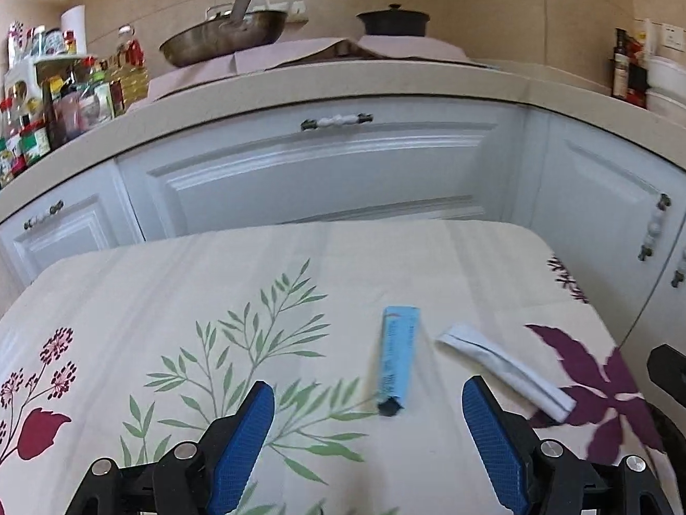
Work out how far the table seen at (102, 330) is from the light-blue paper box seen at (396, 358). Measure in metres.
~0.268 metres
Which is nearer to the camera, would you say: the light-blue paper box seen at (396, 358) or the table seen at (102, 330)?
the light-blue paper box
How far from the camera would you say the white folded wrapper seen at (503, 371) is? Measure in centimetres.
~17.1 centimetres
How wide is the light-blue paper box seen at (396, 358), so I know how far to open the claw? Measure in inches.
~0.8 inches
